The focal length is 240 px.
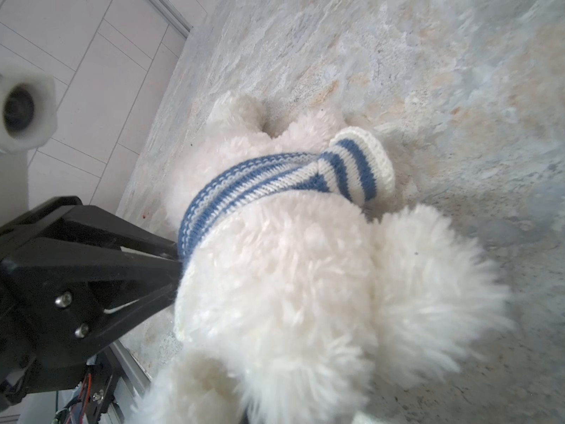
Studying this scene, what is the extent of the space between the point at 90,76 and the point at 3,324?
0.71 m

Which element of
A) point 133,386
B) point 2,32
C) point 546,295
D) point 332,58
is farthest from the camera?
point 2,32

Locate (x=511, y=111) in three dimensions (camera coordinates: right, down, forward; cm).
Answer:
(12.8, -5.2, 13.6)

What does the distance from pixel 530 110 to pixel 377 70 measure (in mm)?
113

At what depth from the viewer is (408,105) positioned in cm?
17.8

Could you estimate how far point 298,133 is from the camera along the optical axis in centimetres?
16.3

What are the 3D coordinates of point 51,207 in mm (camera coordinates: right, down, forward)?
(-145, -3, 151)

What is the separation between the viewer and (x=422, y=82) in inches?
6.99

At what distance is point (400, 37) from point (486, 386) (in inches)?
9.14

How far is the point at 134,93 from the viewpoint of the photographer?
0.67 metres

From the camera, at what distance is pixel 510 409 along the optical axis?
0.310 feet

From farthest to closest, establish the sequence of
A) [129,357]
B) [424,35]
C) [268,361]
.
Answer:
[129,357] > [424,35] > [268,361]

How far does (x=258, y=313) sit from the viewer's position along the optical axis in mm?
62

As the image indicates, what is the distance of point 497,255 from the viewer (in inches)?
4.57

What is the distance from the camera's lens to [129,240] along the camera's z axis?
0.455ft

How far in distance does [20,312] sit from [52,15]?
747 millimetres

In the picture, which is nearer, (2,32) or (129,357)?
(129,357)

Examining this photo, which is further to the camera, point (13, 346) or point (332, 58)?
point (332, 58)

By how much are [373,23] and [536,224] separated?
0.697ft

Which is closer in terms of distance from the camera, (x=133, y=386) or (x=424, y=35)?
(x=424, y=35)

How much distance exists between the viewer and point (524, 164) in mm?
123

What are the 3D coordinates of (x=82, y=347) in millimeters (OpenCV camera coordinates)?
(-108, 68, 125)

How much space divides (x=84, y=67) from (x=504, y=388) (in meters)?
0.86
